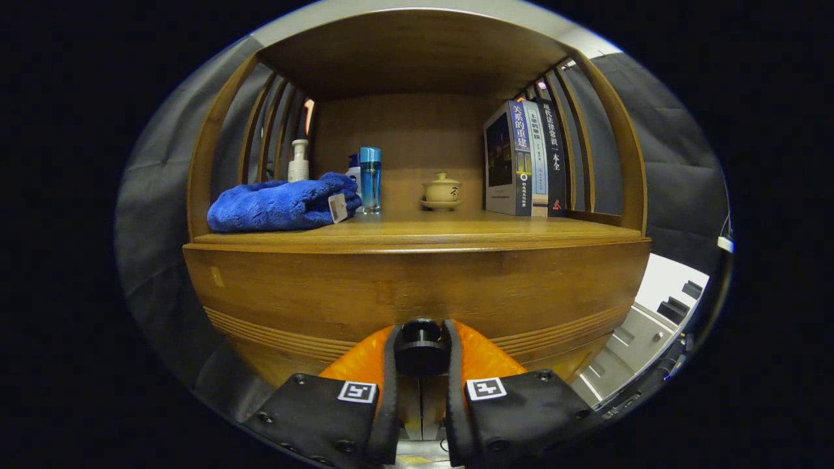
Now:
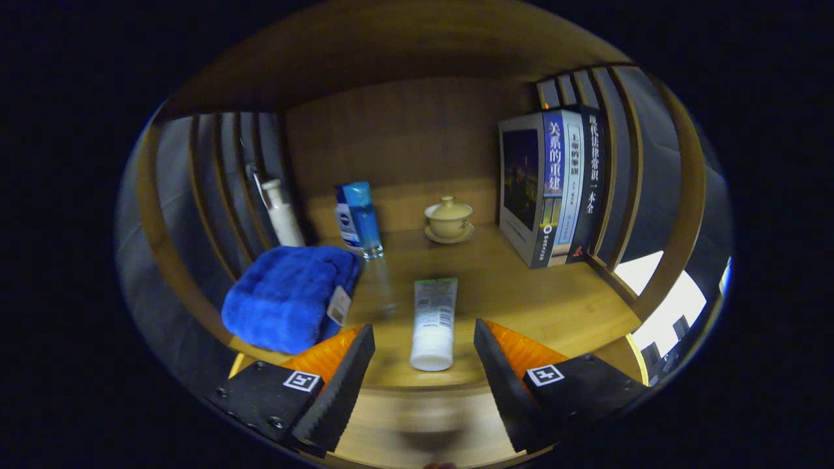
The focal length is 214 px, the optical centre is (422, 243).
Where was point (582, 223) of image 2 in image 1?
[553, 178]
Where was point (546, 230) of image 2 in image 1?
[523, 178]
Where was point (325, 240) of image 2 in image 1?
hidden
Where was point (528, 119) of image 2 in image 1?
[500, 110]
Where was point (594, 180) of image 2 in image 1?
[554, 145]
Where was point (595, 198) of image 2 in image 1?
[558, 158]
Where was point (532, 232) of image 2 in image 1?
[511, 184]
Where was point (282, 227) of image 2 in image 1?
[296, 174]
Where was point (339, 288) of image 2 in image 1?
[342, 194]
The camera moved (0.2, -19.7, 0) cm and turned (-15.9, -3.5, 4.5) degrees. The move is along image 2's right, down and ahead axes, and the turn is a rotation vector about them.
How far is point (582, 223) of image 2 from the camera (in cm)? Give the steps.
Same point in image 1: (553, 178)
Lens distortion: too large to triangulate
Depth ≈ 24.7 cm
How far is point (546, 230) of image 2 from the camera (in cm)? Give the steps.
Same point in image 1: (523, 178)
Lens distortion: too large to triangulate
Depth ≈ 25.7 cm
